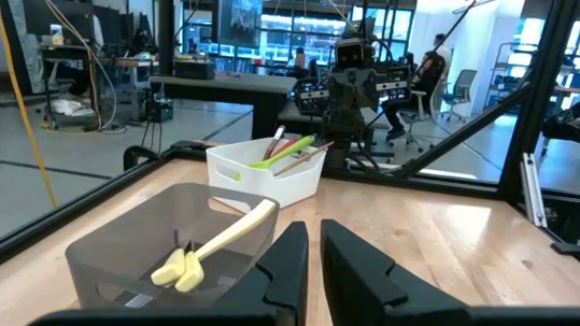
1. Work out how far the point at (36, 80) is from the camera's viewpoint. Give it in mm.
3783 mm
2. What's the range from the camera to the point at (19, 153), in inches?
123.7 in
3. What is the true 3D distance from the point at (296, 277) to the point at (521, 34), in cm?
554.0 cm
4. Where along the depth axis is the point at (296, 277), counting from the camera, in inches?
2.7 in
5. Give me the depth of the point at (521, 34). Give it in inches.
176.8 in
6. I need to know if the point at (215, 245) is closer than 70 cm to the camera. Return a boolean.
true
